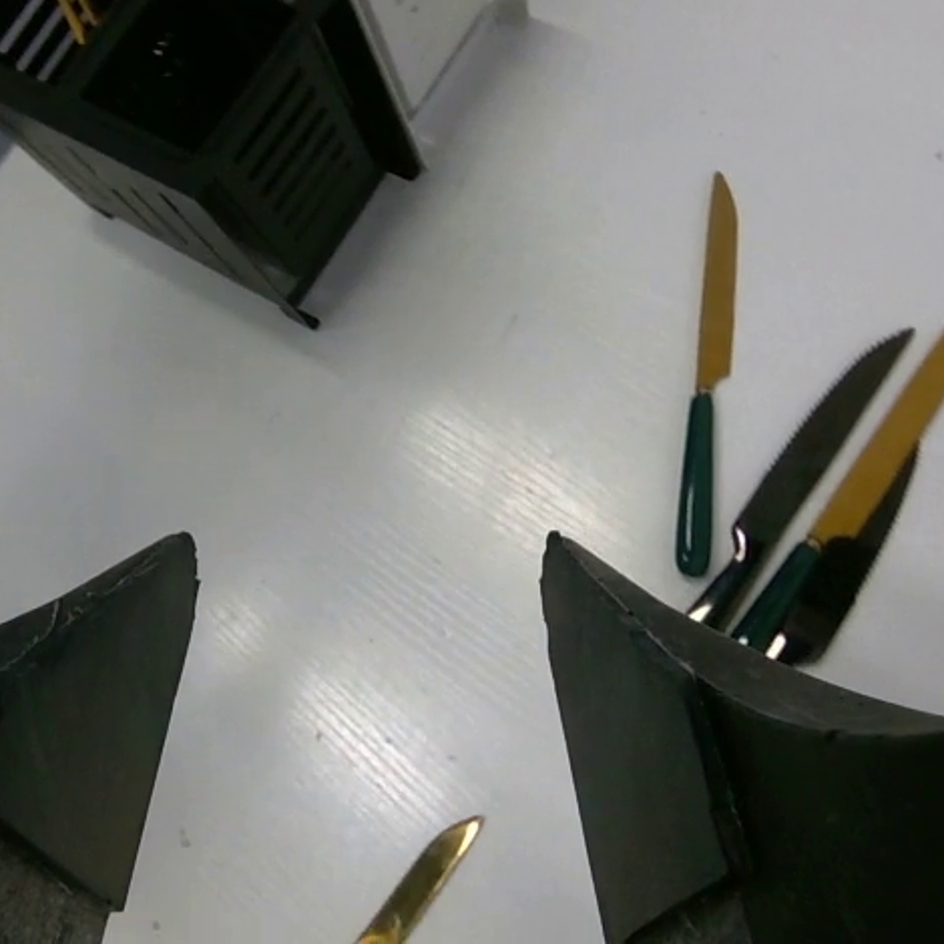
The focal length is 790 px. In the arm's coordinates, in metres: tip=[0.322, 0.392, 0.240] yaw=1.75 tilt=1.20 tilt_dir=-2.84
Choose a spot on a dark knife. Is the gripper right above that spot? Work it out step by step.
Dark knife: pixel (816, 442)
Spot straight below the gripper: (533, 642)
Offset right in the picture ≈ 0.127 m
Offset up in the picture ≈ 0.082 m
Picture right, in the arm's axes = (cos(yaw), sin(yaw)) = (cos(1.75), sin(1.75)) = (-0.178, 0.984)
Picture up, in the arm's axes = (-sin(yaw), cos(yaw)) = (-0.984, -0.178)
Move = offset right × picture right + offset up × picture up = 0.127 × (-0.178, 0.984) + 0.082 × (-0.984, -0.178) = (-0.103, 0.110) m
Target = tip + move = (0.322, 0.392) + (-0.103, 0.110) = (0.219, 0.502) m
Distance to move = √((-0.103)² + 0.110²) = 0.151 m
Lined up (within 0.02 m)? 0.151 ≥ 0.02, so no
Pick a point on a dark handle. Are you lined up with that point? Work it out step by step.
Dark handle: pixel (695, 466)
Spot straight below the gripper: (533, 642)
Offset right in the picture ≈ 0.076 m
Offset up in the picture ≈ 0.074 m
Picture right, in the arm's axes = (cos(yaw), sin(yaw)) = (cos(1.75), sin(1.75)) = (-0.178, 0.984)
Picture up, in the arm's axes = (-sin(yaw), cos(yaw)) = (-0.984, -0.178)
Move = offset right × picture right + offset up × picture up = 0.076 × (-0.178, 0.984) + 0.074 × (-0.984, -0.178) = (-0.086, 0.062) m
Target = tip + move = (0.322, 0.392) + (-0.086, 0.062) = (0.236, 0.454) m
Distance to move = √((-0.086)² + 0.062²) = 0.106 m
Lined up (within 0.02 m)? 0.106 ≥ 0.02, so no
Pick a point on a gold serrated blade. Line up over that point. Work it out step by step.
Gold serrated blade: pixel (724, 219)
Spot straight below the gripper: (533, 642)
Offset right in the picture ≈ 0.103 m
Offset up in the picture ≈ 0.196 m
Picture right, in the arm's axes = (cos(yaw), sin(yaw)) = (cos(1.75), sin(1.75)) = (-0.178, 0.984)
Picture up, in the arm's axes = (-sin(yaw), cos(yaw)) = (-0.984, -0.178)
Move = offset right × picture right + offset up × picture up = 0.103 × (-0.178, 0.984) + 0.196 × (-0.984, -0.178) = (-0.211, 0.066) m
Target = tip + move = (0.322, 0.392) + (-0.211, 0.066) = (0.111, 0.458) m
Distance to move = √((-0.211)² + 0.066²) = 0.221 m
Lined up to begin with (within 0.02 m)? 0.221 ≥ 0.02, so no
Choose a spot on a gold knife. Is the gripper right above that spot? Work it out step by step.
Gold knife: pixel (880, 462)
Spot straight below the gripper: (533, 642)
Offset right in the picture ≈ 0.150 m
Offset up in the picture ≈ 0.070 m
Picture right, in the arm's axes = (cos(yaw), sin(yaw)) = (cos(1.75), sin(1.75)) = (-0.178, 0.984)
Picture up, in the arm's axes = (-sin(yaw), cos(yaw)) = (-0.984, -0.178)
Move = offset right × picture right + offset up × picture up = 0.150 × (-0.178, 0.984) + 0.070 × (-0.984, -0.178) = (-0.096, 0.135) m
Target = tip + move = (0.322, 0.392) + (-0.096, 0.135) = (0.226, 0.527) m
Distance to move = √((-0.096)² + 0.135²) = 0.166 m
Lined up (within 0.02 m)? 0.166 ≥ 0.02, so no
